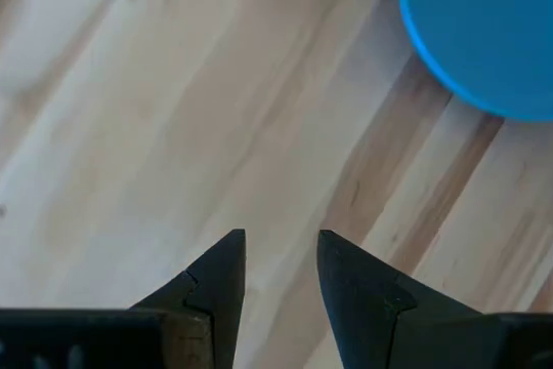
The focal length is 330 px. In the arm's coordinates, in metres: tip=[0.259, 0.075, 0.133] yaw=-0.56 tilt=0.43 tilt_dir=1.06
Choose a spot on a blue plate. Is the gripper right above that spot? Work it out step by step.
Blue plate: at (497, 46)
Going straight down, the gripper lands at: (273, 228)
Offset right in the picture ≈ 0.171 m
Offset up in the picture ≈ 0.137 m
Picture right, in the arm's axes = (cos(yaw), sin(yaw)) = (cos(-0.56), sin(-0.56)) = (0.847, -0.531)
Picture up, in the arm's axes = (-sin(yaw), cos(yaw)) = (0.531, 0.847)
Move = offset right · picture right + offset up · picture up = 0.171 · (0.847, -0.531) + 0.137 · (0.531, 0.847) = (0.218, 0.025) m
New position = tip + move = (0.259, 0.075) + (0.218, 0.025) = (0.477, 0.100) m
Length of the move = √(0.218² + 0.025²) = 0.219 m
Lined up (within 0.02 m)? 0.219 ≥ 0.02, so no
